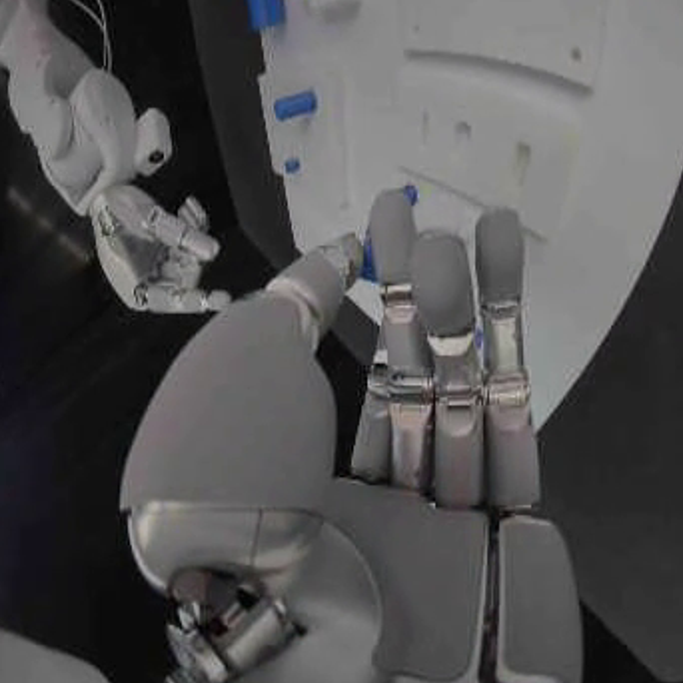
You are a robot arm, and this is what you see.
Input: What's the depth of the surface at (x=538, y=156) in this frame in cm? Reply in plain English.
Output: Approximately 10.3 cm.
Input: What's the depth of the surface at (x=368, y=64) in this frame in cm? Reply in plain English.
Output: Approximately 14.9 cm.
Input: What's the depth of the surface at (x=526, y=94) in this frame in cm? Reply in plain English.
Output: Approximately 9.3 cm.
